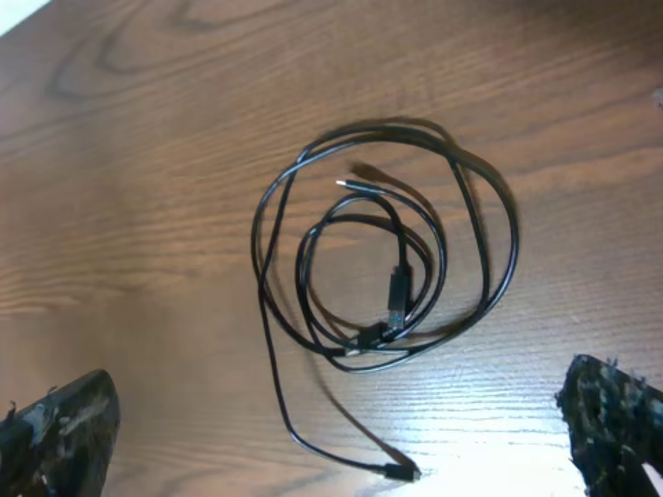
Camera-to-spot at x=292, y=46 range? Estimated at 37.4cm.
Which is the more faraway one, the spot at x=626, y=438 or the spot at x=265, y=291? I think the spot at x=265, y=291.
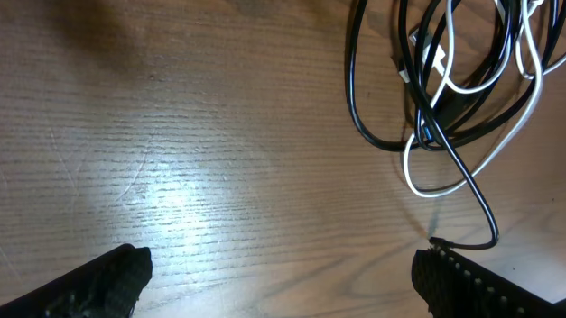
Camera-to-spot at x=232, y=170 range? Estimated at 18.0cm.
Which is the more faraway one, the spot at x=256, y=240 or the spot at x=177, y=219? I think the spot at x=256, y=240.
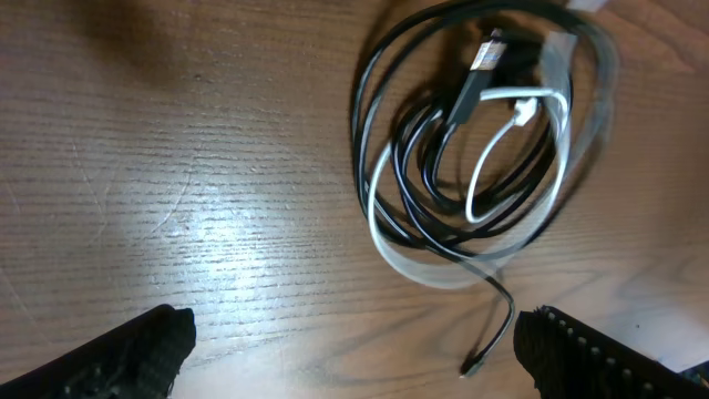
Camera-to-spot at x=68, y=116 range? Estimated at 12.9cm.
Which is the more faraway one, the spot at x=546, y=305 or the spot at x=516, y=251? I think the spot at x=546, y=305.
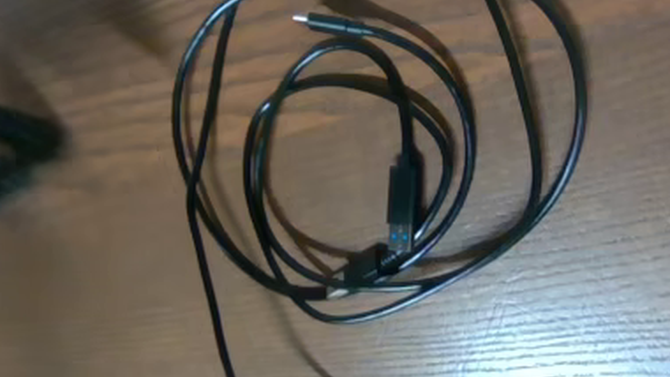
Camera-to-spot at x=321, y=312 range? Estimated at 29.6cm.
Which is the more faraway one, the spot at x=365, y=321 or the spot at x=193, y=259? I think the spot at x=193, y=259.
